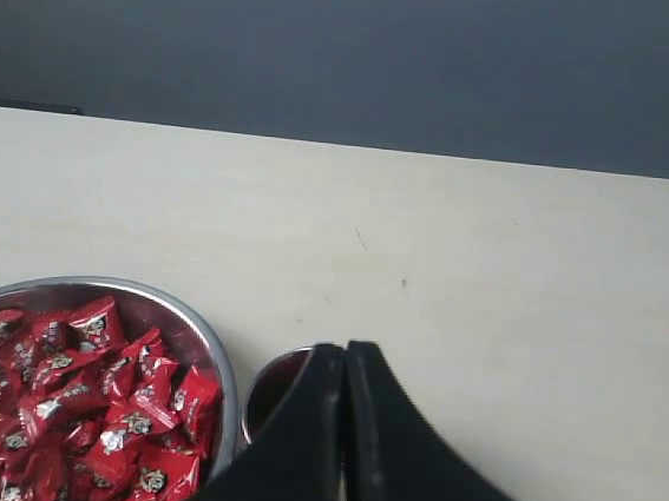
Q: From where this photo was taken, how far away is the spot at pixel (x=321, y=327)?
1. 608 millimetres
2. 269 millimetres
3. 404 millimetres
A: 3. 404 millimetres
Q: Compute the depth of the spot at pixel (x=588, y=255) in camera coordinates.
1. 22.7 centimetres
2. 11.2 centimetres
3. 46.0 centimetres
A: 3. 46.0 centimetres
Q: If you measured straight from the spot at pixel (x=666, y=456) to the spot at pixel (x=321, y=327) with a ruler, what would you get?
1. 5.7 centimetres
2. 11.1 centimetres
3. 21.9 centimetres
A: 3. 21.9 centimetres
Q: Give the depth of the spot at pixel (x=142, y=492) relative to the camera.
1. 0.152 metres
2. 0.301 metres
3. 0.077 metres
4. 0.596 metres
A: 2. 0.301 metres
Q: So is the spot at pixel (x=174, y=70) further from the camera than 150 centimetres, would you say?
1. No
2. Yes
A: 1. No
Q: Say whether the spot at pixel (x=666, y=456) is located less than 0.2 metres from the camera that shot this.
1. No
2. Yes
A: 1. No
